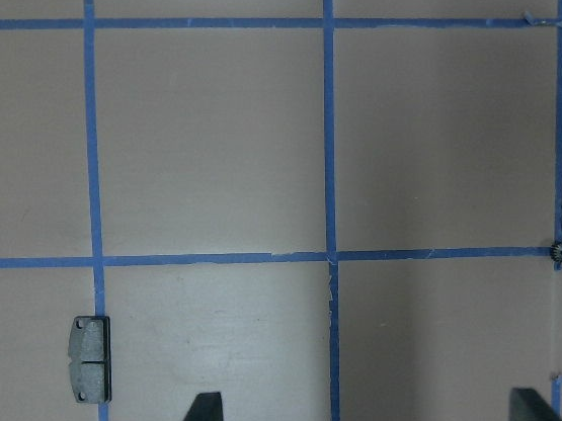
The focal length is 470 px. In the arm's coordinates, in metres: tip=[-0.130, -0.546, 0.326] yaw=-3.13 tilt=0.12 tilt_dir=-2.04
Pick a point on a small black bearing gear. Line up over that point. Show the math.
Small black bearing gear: pixel (561, 250)
Going straight down, the gripper lands at: (323, 285)
Error right in the image ≈ 0.252 m
Error up in the image ≈ 0.032 m
Image right, in the arm's axes = (cos(yaw), sin(yaw)) = (cos(-3.13), sin(-3.13)) = (-1.000, -0.012)
Image up, in the arm's axes = (-sin(yaw), cos(yaw)) = (0.012, -1.000)
Move = error right × image right + error up × image up = 0.252 × (-1.000, -0.012) + 0.032 × (0.012, -1.000) = (-0.252, -0.035) m
Goal = tip + move = (-0.130, -0.546) + (-0.252, -0.035) = (-0.382, -0.581) m
Distance to move = √((-0.252)² + (-0.035)²) = 0.254 m
Lined up before moving (within 0.02 m)? 0.254 ≥ 0.02, so no
